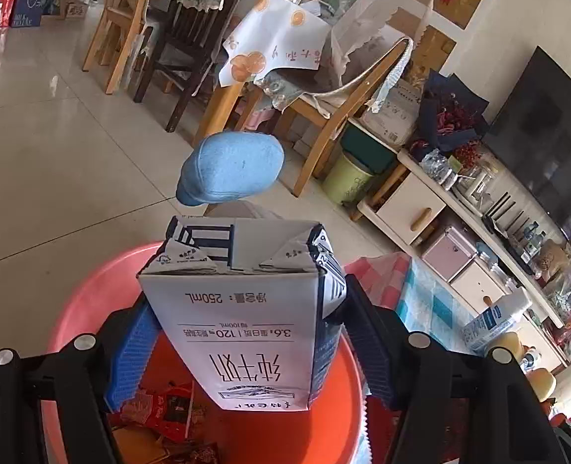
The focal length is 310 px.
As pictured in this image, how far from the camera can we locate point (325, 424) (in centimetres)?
20.4

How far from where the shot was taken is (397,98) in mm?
1418

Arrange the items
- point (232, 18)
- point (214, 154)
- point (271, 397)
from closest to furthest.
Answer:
point (271, 397)
point (214, 154)
point (232, 18)

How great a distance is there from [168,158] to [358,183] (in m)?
0.94

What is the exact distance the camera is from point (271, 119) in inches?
71.85

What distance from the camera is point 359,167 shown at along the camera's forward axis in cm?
151.5

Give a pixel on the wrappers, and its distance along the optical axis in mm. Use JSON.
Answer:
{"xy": [174, 419], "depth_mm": 272}

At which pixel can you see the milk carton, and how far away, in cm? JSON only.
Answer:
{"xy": [242, 311], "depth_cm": 9.1}

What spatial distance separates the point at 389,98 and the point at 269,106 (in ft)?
2.13

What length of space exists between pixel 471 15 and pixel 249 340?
189.7 centimetres

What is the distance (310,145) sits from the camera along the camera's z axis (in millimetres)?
1789

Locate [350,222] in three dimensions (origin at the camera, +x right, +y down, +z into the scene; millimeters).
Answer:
(336, -47, 1562)

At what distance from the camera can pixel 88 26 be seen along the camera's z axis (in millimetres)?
1878

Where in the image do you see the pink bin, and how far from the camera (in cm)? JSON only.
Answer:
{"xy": [293, 459], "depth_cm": 19.7}

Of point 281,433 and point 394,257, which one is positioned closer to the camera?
point 281,433

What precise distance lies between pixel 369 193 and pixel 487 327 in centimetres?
122.6

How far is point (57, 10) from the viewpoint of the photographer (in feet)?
5.42

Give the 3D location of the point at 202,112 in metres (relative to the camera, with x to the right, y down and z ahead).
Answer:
(-0.405, -0.586, 1.385)

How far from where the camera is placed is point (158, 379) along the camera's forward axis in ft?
1.01

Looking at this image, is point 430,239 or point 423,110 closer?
point 423,110
